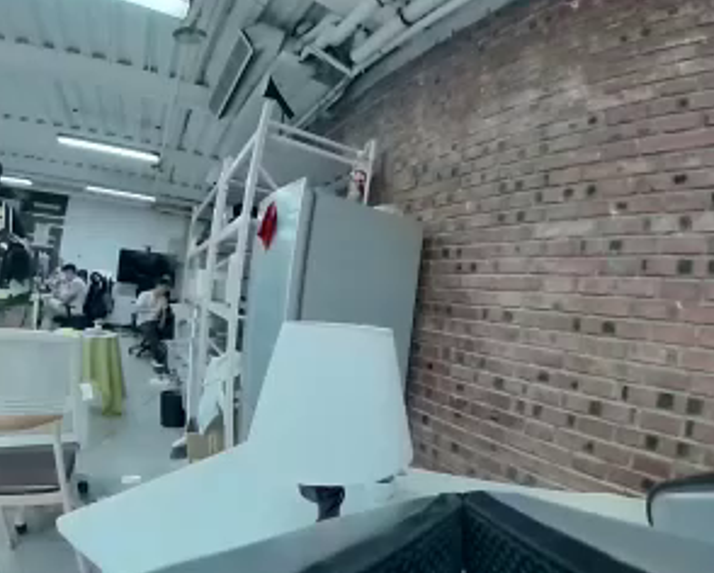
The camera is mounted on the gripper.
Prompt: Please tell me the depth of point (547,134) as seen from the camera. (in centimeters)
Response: Roughly 114.2 cm

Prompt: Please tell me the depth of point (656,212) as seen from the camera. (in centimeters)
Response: Roughly 78.6 cm

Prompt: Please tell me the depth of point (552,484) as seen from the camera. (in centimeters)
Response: Roughly 94.6 cm

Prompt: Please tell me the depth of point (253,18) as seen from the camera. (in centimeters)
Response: Roughly 237.1 cm

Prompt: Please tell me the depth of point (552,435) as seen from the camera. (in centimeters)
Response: Roughly 97.8 cm

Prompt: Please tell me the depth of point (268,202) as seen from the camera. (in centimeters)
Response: Roughly 157.0 cm

